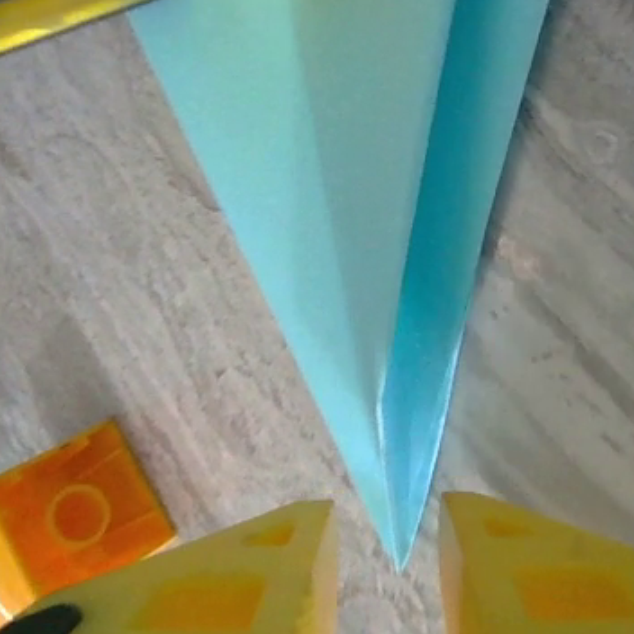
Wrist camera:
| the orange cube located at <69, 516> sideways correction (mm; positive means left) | 68 |
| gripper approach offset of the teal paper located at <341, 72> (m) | 0.026 |
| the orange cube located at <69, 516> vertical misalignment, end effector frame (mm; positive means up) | -40 |
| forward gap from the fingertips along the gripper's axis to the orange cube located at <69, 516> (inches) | 1.7 |
